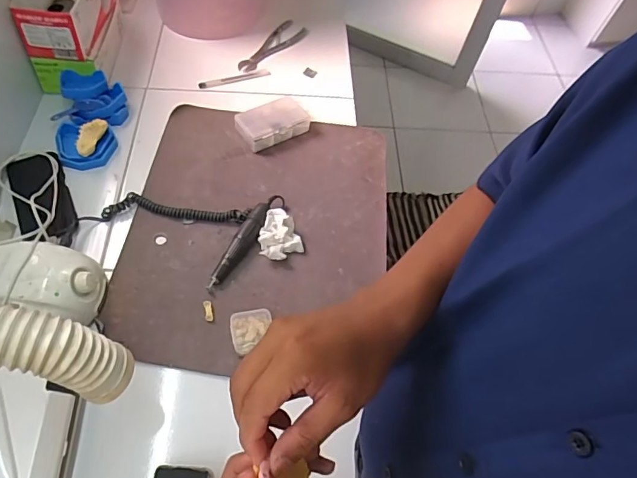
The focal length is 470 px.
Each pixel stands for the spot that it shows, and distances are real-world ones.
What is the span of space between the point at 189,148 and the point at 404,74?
61.51 inches

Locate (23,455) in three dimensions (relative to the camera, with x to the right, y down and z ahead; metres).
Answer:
(-0.305, 0.223, 0.445)

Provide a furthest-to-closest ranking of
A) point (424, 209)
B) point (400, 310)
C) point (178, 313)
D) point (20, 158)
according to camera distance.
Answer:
point (424, 209)
point (20, 158)
point (178, 313)
point (400, 310)

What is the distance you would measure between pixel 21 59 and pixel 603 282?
875 millimetres

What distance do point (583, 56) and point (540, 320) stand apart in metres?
2.551

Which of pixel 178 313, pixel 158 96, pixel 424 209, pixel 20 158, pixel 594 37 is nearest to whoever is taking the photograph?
pixel 178 313

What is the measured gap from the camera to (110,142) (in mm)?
746

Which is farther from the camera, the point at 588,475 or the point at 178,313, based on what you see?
the point at 178,313

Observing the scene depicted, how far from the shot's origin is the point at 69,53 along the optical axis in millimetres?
745

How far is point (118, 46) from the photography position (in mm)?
965

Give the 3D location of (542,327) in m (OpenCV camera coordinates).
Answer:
(0.126, 0.051, 0.290)

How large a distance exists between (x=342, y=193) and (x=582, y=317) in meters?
0.539

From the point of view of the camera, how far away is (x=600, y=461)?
247 millimetres

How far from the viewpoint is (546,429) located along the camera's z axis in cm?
27.4

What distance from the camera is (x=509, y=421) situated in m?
0.296

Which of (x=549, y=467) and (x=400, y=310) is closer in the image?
(x=549, y=467)

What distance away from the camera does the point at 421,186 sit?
2.014 m

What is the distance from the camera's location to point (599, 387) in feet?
0.839

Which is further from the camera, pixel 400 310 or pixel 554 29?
pixel 554 29

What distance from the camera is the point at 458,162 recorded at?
206.2cm

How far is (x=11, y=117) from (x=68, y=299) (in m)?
0.440

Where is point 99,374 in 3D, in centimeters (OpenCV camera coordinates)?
(-21.4, 13.2, 43.1)

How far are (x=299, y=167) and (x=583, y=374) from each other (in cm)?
59.8
